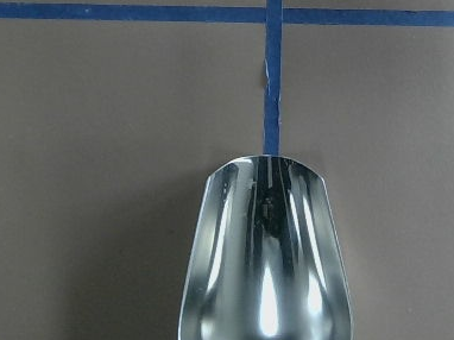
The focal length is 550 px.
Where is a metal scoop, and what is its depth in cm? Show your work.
Location: (265, 319)
Endpoints: (185, 282), (345, 282)
Apparent span = 345 - 185 = 160 px
Actual span ≈ 9.2 cm
Distance = focal length × actual span / apparent span = 550 × 9.2 / 160 = 31.6 cm
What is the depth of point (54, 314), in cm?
34.3
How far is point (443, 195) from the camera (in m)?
0.349
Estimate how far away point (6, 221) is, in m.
0.344
